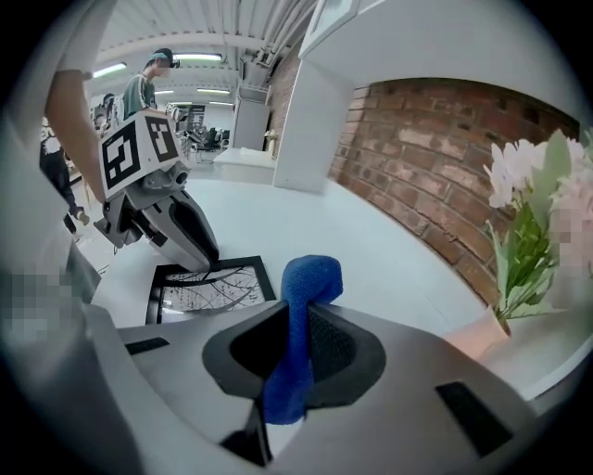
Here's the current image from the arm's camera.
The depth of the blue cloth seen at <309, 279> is 4.3 in.
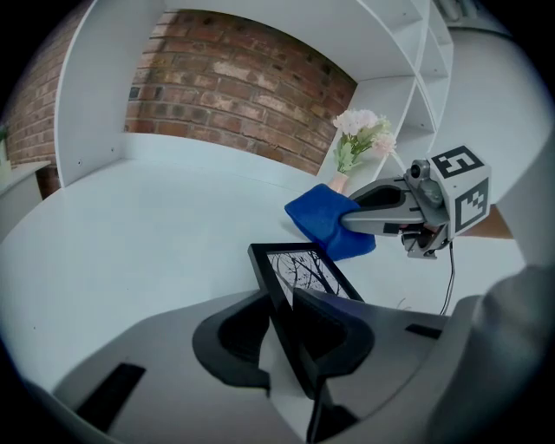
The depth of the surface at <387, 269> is 9.9 in.
